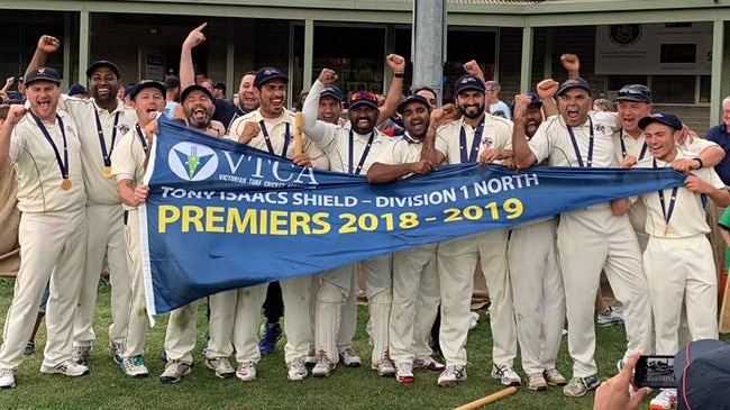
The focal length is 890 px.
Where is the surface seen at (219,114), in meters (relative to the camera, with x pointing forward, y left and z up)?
(8.49, 1.39, 0.87)

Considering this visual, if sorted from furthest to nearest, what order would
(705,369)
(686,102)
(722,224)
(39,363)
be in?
(686,102)
(39,363)
(722,224)
(705,369)

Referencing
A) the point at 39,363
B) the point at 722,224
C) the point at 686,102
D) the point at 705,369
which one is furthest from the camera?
the point at 686,102

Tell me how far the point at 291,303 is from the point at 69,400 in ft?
5.52

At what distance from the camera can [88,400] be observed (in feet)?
19.7

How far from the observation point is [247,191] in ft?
21.2

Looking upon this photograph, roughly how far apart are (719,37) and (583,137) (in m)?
10.1

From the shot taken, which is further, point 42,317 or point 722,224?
point 42,317

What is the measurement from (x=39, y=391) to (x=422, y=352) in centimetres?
282

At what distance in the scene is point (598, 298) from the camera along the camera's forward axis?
28.5ft

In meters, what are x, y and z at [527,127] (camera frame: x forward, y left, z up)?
(7.39, -1.35, 0.64)

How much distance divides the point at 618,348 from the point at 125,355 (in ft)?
13.6

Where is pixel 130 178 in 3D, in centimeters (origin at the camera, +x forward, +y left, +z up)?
(636, 168, 19)

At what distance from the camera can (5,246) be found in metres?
10.0

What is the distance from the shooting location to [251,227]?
21.1 feet

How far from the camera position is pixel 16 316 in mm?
6328

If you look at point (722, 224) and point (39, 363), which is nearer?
point (722, 224)

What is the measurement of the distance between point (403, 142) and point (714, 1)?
10.5m

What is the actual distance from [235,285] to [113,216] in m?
1.20

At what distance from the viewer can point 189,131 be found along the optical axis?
640cm

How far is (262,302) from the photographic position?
6652 millimetres

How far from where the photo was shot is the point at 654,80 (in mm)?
17719
